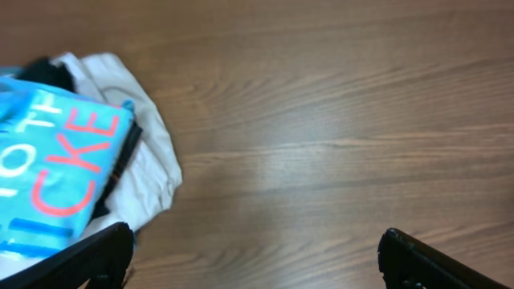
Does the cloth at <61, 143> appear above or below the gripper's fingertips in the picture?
above

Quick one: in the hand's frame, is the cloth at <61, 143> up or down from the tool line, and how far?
0.053 meters down

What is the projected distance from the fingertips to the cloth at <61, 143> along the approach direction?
approx. 0.189 meters

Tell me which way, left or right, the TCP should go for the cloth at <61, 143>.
left

